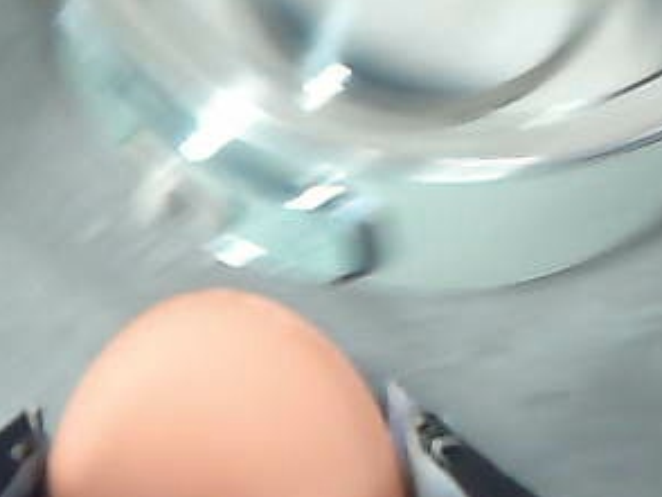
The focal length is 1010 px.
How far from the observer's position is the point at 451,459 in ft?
0.388

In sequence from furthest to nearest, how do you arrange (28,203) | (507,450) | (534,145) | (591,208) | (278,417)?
(28,203) > (507,450) > (591,208) > (534,145) > (278,417)

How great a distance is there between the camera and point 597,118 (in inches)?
10.22

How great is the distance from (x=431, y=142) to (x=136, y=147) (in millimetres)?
93

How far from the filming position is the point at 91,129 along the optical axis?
0.398 m

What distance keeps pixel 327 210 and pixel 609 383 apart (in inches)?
5.91

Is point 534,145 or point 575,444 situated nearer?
point 534,145

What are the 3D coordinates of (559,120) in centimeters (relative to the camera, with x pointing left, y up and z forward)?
(-5.6, 3.2, 26.0)

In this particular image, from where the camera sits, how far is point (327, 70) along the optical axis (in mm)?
387

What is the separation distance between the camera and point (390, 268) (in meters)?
0.318

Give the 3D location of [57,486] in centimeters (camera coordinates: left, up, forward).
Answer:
(3.1, -2.7, 11.4)

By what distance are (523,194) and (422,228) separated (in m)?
0.031

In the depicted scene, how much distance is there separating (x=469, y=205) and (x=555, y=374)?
127mm

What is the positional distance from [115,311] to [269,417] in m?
0.275

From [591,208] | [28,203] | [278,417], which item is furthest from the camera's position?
[28,203]

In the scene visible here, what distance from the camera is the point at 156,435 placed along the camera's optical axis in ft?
0.363

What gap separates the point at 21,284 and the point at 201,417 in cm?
28.8

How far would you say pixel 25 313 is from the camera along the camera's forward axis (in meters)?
0.377

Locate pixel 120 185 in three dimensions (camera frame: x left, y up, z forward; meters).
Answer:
(0.082, 0.025, 0.392)

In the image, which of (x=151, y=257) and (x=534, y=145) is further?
(x=151, y=257)

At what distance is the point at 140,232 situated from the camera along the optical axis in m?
0.386

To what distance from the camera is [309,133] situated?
0.834ft

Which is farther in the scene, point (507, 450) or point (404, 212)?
point (507, 450)
